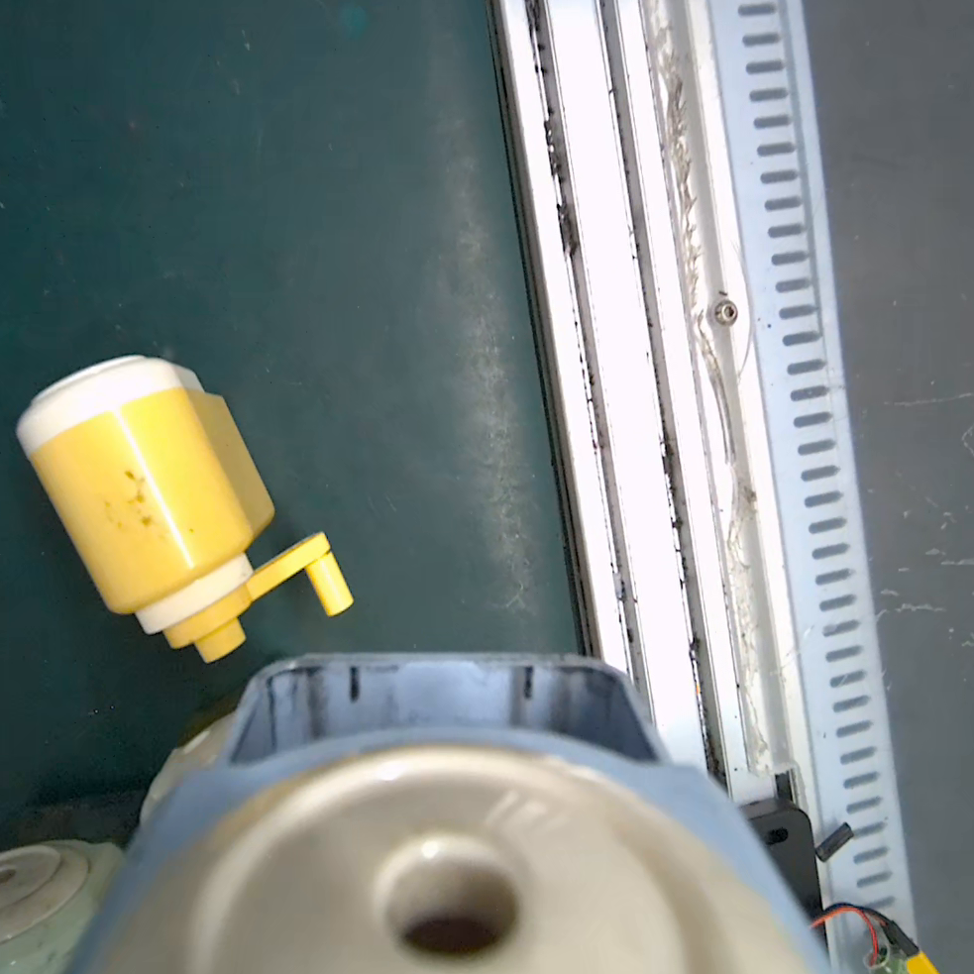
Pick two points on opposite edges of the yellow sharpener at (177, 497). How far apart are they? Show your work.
Actual size ≈ 7.8 cm
Opposite edges: (106, 362), (240, 617)
Apparent size = √((240 − 106)² + (617 − 362)²) = 288 px
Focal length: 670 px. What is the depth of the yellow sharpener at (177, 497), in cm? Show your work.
Distance from the camera = focal length × actual size ÷ apparent size = 670 × 7.8 ÷ 288 = 18.1 cm
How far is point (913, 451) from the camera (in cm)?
29.7
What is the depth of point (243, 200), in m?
0.263
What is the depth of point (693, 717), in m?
0.293
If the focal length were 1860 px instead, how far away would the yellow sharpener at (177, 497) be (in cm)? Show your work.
Distance from the camera = focal length × actual size ÷ apparent size = 1860 × 7.8 ÷ 288 = 50.4 cm
